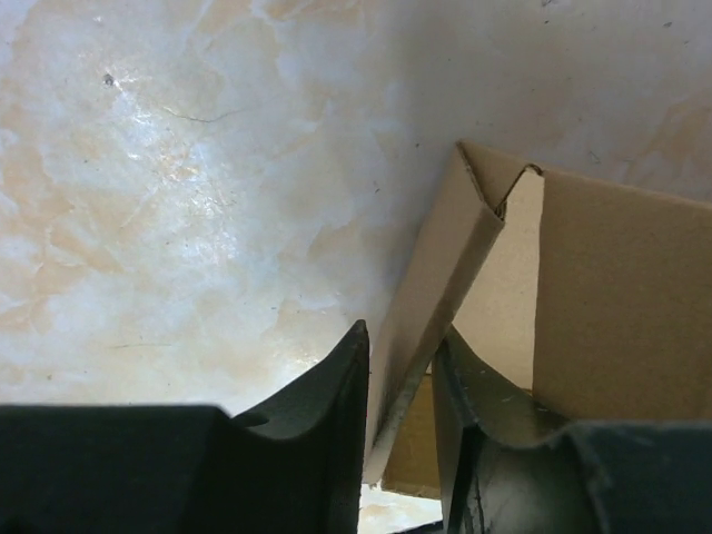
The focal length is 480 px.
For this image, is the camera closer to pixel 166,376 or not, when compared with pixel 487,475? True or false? False
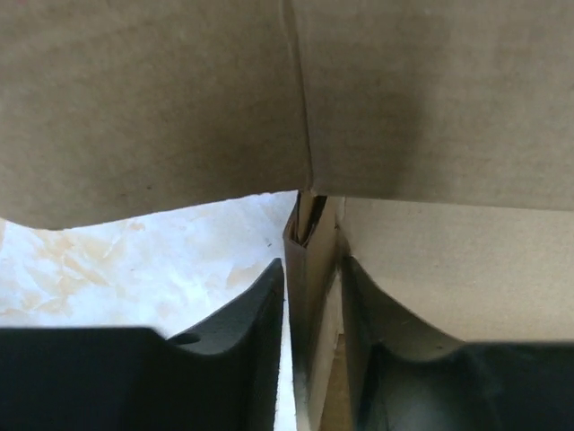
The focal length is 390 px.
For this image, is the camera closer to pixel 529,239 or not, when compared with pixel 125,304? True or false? True
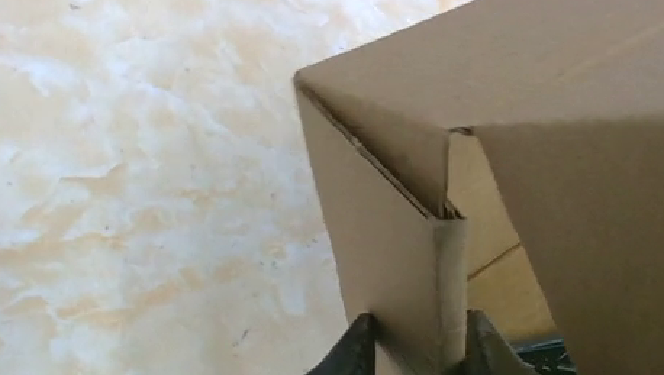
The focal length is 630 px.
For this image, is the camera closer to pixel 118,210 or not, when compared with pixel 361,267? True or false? False
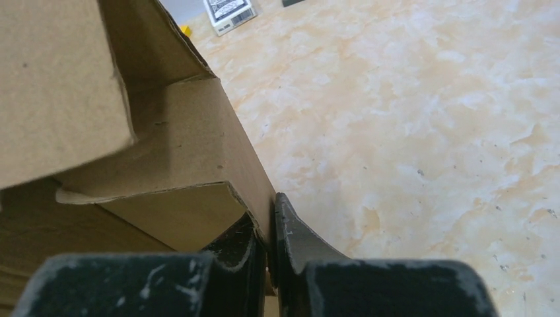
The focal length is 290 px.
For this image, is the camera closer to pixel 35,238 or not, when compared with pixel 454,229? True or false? True
